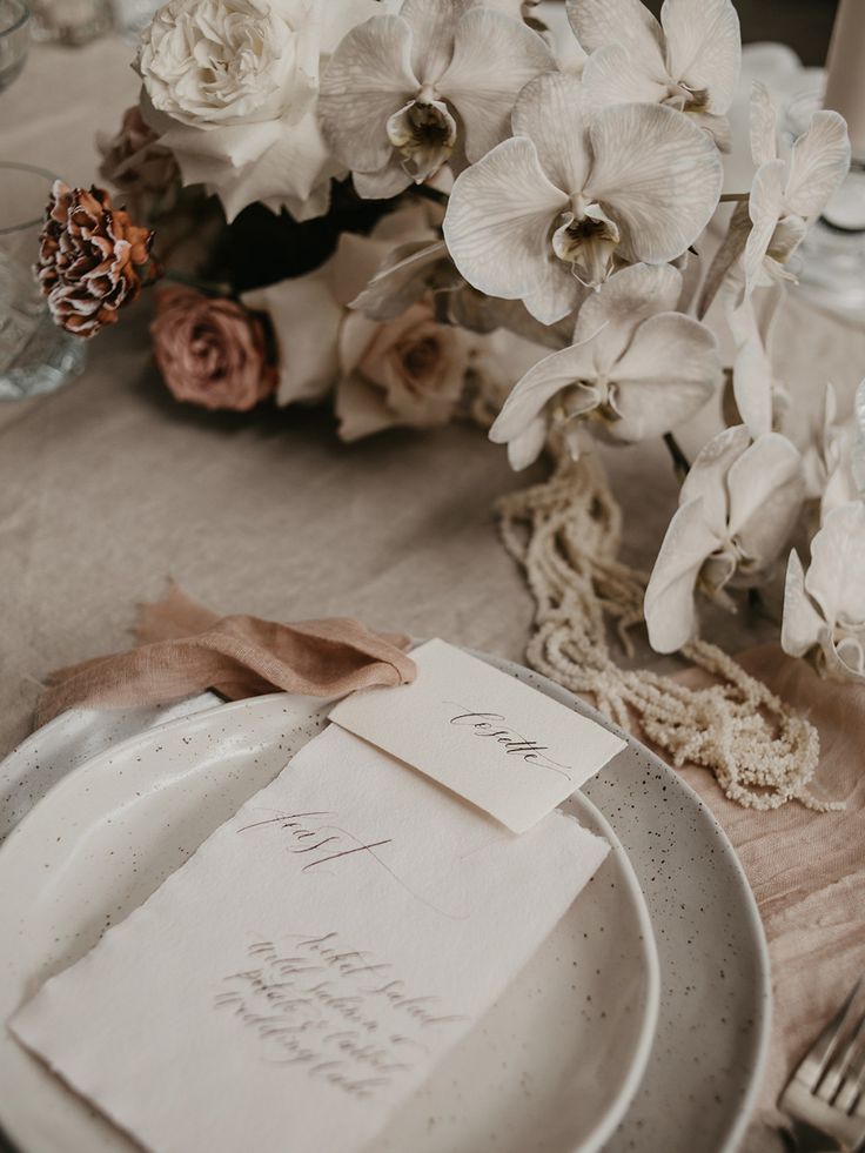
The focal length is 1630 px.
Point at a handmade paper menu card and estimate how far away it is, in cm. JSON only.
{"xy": [307, 960], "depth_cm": 49.0}
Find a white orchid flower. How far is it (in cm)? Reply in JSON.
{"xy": [578, 198], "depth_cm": 58.4}
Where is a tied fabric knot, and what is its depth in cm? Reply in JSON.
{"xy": [230, 659], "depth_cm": 57.4}
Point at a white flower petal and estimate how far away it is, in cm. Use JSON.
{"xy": [507, 228], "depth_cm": 58.7}
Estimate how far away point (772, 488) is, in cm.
61.9
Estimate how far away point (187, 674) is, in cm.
57.1
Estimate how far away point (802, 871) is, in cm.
55.8
